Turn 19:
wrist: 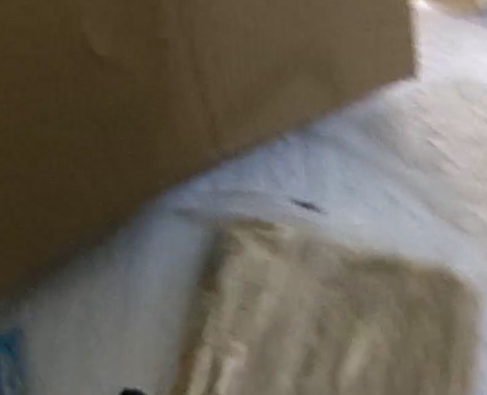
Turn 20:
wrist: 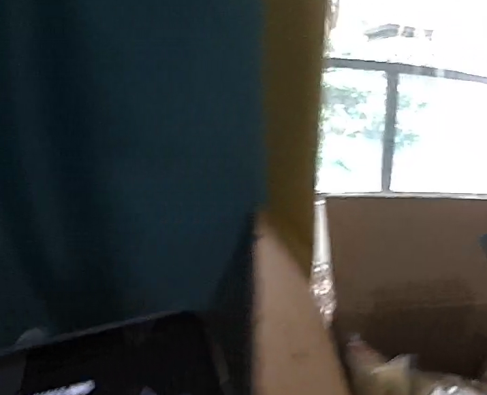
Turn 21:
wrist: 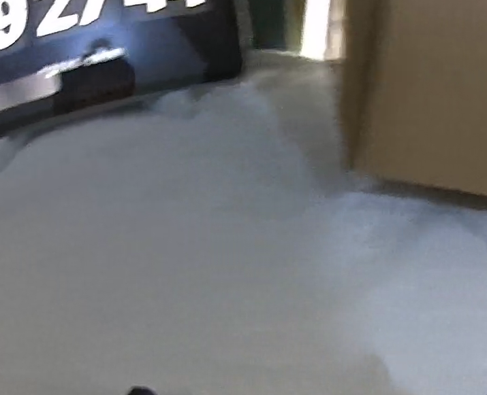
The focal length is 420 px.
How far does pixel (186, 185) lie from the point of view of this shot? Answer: 9.3in.
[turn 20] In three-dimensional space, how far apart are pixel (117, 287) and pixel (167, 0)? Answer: 7.3in.
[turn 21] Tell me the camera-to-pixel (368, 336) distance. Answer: 6.3in.
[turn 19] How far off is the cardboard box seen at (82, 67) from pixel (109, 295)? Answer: 3.2in.
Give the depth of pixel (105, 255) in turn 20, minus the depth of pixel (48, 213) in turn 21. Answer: 1.9in.
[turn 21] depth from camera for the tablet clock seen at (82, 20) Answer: 10.7in.
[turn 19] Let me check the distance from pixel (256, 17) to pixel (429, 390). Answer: 5.6in.
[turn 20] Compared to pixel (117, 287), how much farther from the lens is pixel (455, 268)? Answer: 2.9in.
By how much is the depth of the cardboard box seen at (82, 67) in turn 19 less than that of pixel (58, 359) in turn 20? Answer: 4.6in.
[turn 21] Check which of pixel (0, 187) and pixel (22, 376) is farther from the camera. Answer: Pixel (0, 187).
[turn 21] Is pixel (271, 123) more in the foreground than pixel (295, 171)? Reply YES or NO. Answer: NO.
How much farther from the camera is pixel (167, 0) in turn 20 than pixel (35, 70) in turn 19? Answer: 4.0in.
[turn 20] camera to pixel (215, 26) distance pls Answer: 8.9in.
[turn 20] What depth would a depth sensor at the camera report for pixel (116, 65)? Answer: 8.8in.
